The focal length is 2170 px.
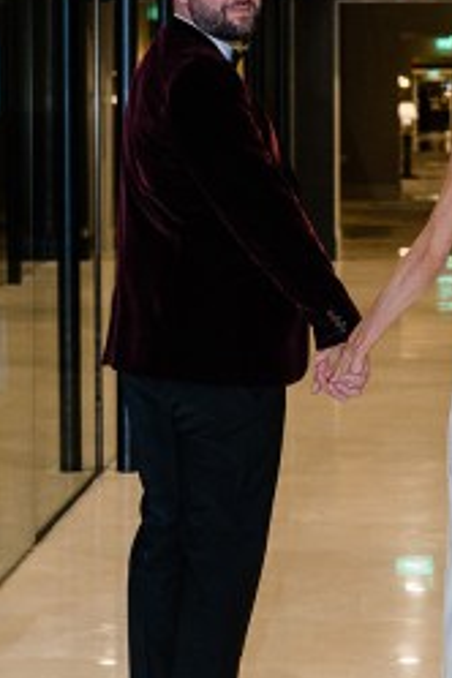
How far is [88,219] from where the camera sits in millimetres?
9108

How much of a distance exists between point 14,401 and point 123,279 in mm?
2975

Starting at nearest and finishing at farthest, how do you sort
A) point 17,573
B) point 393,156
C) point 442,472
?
point 17,573 → point 442,472 → point 393,156

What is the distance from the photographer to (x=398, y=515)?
817 cm

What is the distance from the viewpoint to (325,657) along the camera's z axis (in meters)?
6.06

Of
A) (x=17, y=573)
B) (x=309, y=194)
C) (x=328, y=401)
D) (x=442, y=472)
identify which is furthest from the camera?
(x=309, y=194)

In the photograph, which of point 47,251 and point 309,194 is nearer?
point 47,251

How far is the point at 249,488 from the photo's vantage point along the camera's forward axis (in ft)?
15.3

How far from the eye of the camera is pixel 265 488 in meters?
4.68

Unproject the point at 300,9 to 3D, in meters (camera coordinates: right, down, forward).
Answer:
(0.79, -3.49, 22.77)

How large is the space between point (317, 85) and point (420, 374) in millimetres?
10913

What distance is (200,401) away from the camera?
4598 mm

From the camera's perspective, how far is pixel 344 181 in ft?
110

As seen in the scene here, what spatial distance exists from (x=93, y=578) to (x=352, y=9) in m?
28.4

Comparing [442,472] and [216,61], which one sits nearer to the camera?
[216,61]

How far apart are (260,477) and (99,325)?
15.4 ft

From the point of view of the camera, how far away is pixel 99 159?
9.33 metres

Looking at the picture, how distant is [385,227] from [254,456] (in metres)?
21.9

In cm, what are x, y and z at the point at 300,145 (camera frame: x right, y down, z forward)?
(79, -204, 2280)

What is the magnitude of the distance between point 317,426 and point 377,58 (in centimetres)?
2236

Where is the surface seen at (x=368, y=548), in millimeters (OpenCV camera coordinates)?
(495, 723, 7560)

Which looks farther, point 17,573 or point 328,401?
point 328,401

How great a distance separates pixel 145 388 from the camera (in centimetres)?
470
